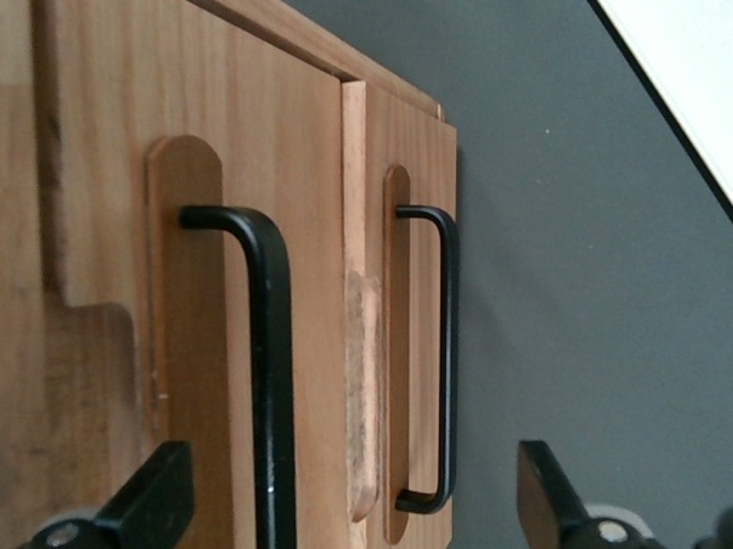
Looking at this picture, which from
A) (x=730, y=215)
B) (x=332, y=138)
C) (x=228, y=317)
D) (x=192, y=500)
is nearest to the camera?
(x=192, y=500)

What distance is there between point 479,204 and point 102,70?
12.00 inches

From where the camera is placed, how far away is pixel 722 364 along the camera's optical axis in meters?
0.349

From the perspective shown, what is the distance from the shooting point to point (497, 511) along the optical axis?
1.400 ft

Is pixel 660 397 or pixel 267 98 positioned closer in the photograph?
pixel 267 98

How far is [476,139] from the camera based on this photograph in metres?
0.403

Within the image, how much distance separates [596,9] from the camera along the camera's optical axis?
0.356 m

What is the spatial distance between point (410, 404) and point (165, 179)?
20.6 centimetres

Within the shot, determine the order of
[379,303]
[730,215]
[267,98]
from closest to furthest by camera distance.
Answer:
[267,98]
[379,303]
[730,215]

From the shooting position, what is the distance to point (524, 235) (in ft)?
1.299

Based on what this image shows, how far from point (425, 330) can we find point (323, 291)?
97mm

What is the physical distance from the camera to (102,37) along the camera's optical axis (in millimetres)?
143

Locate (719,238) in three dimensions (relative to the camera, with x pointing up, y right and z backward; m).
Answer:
(0.023, 0.225, -0.342)

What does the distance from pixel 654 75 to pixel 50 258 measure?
1.168ft

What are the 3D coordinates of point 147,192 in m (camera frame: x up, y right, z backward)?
(0.023, -0.062, -0.158)

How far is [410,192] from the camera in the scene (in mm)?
319

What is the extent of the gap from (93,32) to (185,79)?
3.3 centimetres

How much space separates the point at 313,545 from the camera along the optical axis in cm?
25.2

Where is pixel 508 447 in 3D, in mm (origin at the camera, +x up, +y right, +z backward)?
(-131, 108, -418)

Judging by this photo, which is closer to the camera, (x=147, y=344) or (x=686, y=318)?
(x=147, y=344)

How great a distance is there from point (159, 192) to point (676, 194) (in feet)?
1.065

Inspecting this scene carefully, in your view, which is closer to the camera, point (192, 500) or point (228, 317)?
point (192, 500)

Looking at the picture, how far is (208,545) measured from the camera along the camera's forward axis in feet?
0.585
